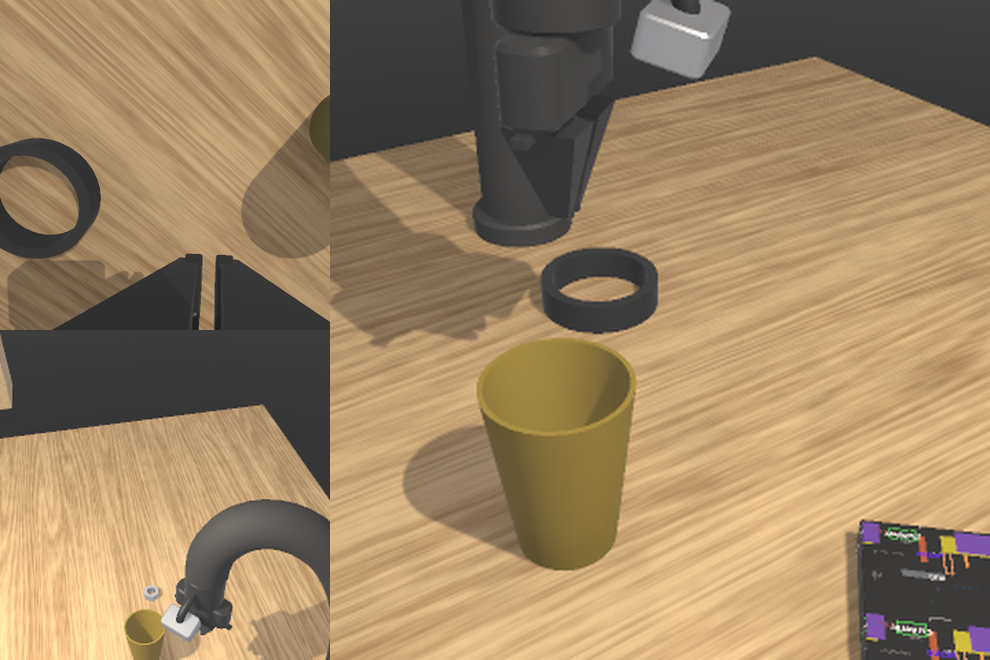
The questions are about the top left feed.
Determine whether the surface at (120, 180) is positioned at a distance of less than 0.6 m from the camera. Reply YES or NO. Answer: YES
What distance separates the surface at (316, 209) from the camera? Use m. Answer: 0.250 m
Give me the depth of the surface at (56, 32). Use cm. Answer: 24.3 cm
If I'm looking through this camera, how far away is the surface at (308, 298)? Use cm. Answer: 27.3 cm
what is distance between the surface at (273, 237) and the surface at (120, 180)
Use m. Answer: 0.139 m
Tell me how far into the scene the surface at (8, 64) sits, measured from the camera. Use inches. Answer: 10.0 in
